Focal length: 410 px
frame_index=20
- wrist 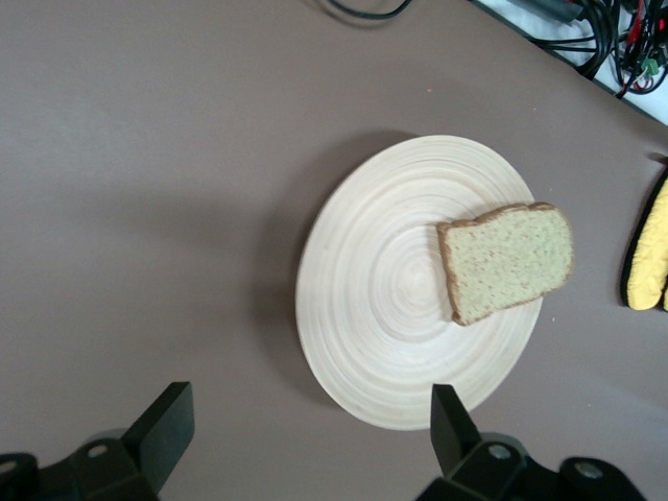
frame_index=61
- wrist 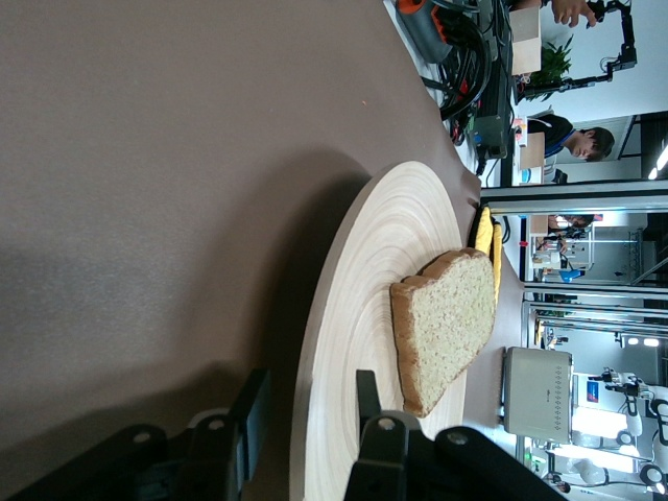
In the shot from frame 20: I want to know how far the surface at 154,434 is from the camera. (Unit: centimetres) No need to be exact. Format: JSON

{"result_cm": 12}

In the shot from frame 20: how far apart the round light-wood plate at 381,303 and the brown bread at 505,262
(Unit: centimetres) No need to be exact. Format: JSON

{"result_cm": 15}

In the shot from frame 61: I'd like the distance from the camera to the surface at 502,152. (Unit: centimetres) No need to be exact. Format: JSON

{"result_cm": 72}

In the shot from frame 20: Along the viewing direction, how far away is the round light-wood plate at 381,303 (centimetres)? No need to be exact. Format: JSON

{"result_cm": 42}

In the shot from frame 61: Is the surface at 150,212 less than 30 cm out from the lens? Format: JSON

{"result": true}

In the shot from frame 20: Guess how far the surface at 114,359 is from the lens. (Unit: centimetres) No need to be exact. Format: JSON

{"result_cm": 33}

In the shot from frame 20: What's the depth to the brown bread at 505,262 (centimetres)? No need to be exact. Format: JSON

{"result_cm": 44}

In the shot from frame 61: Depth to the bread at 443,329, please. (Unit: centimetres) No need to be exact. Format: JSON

{"result_cm": 35}

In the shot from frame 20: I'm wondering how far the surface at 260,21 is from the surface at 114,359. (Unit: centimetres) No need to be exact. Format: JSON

{"result_cm": 30}

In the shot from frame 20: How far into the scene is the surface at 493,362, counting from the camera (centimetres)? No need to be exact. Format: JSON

{"result_cm": 48}

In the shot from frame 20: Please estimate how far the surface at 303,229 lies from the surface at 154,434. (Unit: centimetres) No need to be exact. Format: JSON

{"result_cm": 28}

